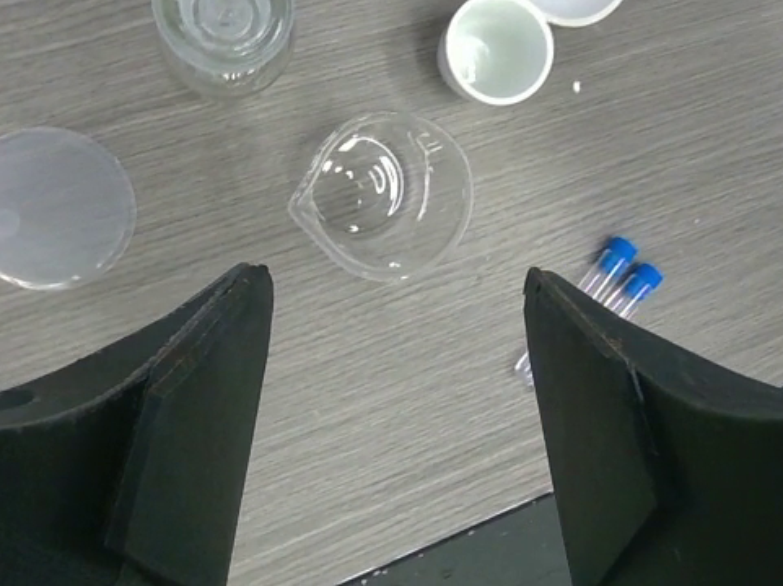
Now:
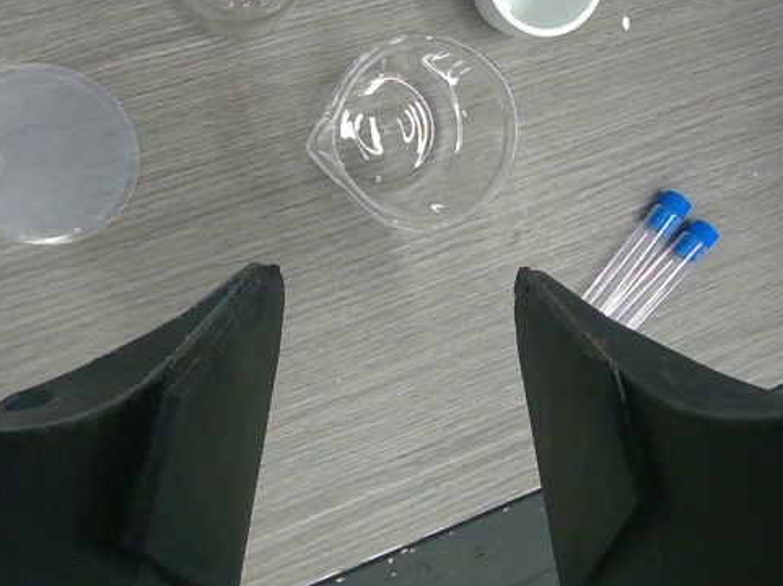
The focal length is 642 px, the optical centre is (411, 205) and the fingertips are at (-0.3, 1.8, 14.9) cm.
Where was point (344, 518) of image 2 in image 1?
[321, 542]
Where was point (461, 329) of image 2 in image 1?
[429, 364]
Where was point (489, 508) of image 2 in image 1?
[455, 532]
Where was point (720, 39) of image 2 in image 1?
[662, 100]
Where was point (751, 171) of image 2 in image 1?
[692, 218]
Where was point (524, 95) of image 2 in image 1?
[486, 151]
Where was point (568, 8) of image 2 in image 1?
[522, 79]
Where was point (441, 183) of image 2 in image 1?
[410, 232]
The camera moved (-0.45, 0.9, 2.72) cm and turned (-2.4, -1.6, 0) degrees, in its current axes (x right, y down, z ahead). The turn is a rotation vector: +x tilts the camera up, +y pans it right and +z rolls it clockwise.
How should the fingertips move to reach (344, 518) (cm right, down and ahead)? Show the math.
Match in image 1: (321, 542)
Lens distortion: small, but the shift is too small to rely on once the turn is undone
Estimated depth: about 26.7 cm
Right of the camera: about -2.8 cm
Down from the camera: about 13.2 cm
Offset = (right, down, depth) - fingertips = (-2.8, 13.2, 26.7) - (-0.3, 1.8, 14.9) = (-2.5, 11.4, 11.8) cm
If I closed now, would that point be between the fingertips? no
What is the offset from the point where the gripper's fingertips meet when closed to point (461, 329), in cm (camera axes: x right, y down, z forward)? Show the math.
Match in image 1: (429, 364)
Lens distortion: small
Without the rotation = (429, 364) rotated by (2.4, 1.6, 0) degrees = (447, 336)
Parallax in x = 447 - 461 = -14 px
Pixels from centre = 447 - 411 = 36 px
Depth = (focal length * move right - pixels from centre * move ahead) / parallax = (642 * (-0.45) - 36 * 2.72) / (-14) = (-288.9 - 97.92) / (-14) = -386.82 / (-14) = 27.6 cm
Right of the camera = (x - centre x) * depth / focal length = (461 - 411) * 27.6 / 642 = 2.1 cm
Down from the camera = (y - centre y) * depth / focal length = (329 - 205) * 27.6 / 642 = 5.3 cm
Offset = (right, down, depth) - fingertips = (2.1, 5.3, 27.6) - (-0.3, 1.8, 14.9) = (2.4, 3.5, 12.7) cm
If I closed now, would that point be between the fingertips? no
